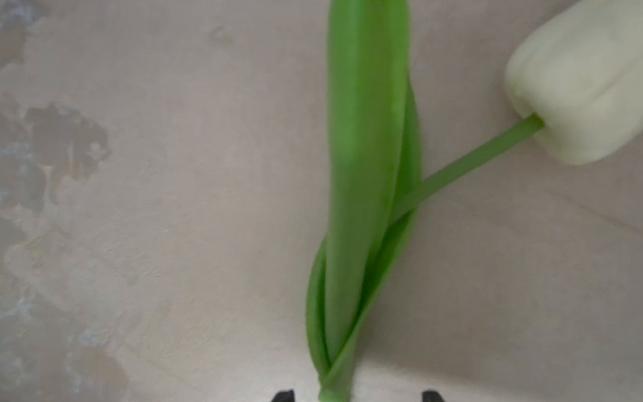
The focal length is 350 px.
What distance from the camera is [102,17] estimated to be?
0.473 ft

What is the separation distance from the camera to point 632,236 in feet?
0.32

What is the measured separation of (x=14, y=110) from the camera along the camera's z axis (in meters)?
0.15

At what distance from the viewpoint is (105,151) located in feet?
0.47

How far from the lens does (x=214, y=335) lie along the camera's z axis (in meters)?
0.13

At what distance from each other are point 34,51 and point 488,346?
0.20 meters

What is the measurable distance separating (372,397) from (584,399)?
0.07 meters

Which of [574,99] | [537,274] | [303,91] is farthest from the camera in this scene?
[303,91]

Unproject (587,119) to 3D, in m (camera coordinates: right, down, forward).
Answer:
(0.063, -0.018, 0.078)

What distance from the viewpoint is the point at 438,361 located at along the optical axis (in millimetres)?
111

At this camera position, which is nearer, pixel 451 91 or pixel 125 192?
pixel 451 91

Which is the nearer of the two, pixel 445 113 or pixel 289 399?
pixel 289 399

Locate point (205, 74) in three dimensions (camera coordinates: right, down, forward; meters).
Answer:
(-0.041, -0.042, 0.133)

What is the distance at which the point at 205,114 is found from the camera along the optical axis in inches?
5.23

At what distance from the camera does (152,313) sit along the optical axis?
0.14 m

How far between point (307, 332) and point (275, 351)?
0.055ft

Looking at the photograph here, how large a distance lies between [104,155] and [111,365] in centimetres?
7.4

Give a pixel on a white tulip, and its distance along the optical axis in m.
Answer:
(605, 69), 0.075 m
